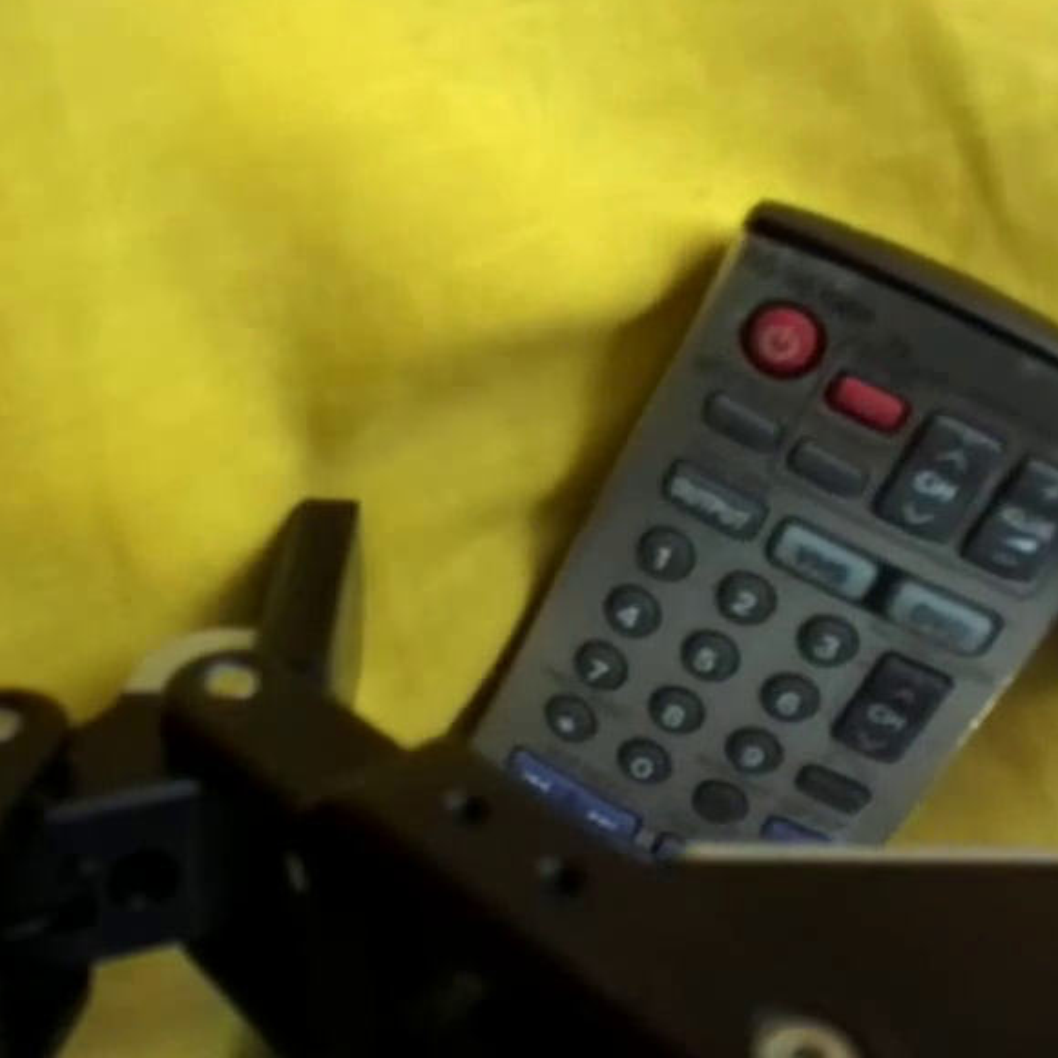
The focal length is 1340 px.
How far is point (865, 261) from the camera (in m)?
0.14
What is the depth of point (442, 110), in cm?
14.3
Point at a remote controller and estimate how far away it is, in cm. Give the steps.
Location: (834, 548)
Opposite edges: (616, 463), (1012, 679)
Apparent span = sqrt((1012 - 616)^2 + (679 - 463)^2) = 451 px
Actual span ≈ 5.1 cm
Depth = focal length * actual span / apparent span = 1340 * 5.1 / 451 = 15.2 cm
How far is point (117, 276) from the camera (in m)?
0.13
